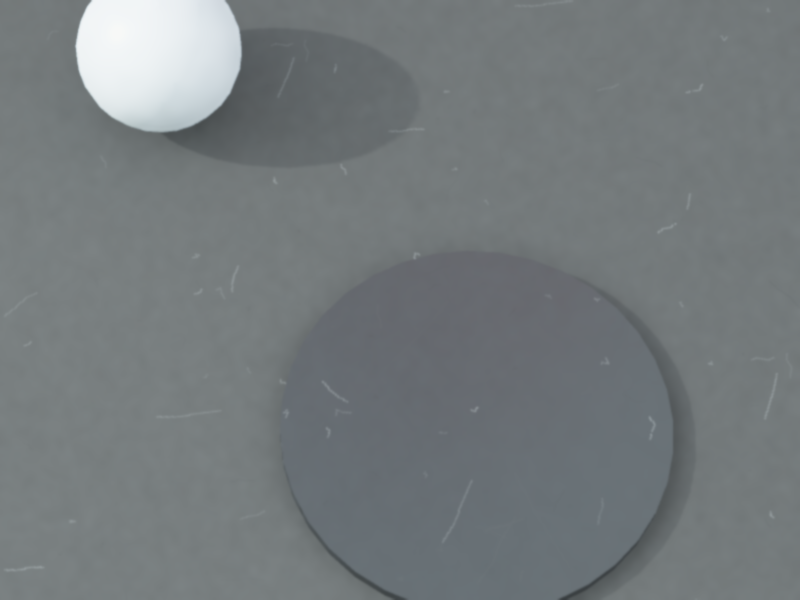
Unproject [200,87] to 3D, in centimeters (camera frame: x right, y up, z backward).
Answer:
(-5.1, 5.4, -58.1)

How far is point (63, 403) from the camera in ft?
1.88

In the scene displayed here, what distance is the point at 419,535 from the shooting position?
55.5 centimetres

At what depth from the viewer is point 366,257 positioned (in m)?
0.59

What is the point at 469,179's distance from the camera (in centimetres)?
60.5

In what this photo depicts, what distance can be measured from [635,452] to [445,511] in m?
0.05

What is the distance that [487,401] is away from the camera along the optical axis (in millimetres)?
572

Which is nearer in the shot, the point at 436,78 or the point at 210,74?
the point at 210,74

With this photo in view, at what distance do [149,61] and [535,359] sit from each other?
0.406 feet

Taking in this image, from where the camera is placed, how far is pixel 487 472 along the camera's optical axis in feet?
1.85

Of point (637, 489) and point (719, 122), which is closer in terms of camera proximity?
point (637, 489)

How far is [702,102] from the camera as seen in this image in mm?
618

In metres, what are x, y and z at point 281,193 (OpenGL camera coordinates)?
(-0.031, 0.028, -0.602)

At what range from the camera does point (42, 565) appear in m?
0.55

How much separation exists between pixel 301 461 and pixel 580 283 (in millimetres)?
87

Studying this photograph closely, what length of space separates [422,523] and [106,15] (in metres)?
0.15
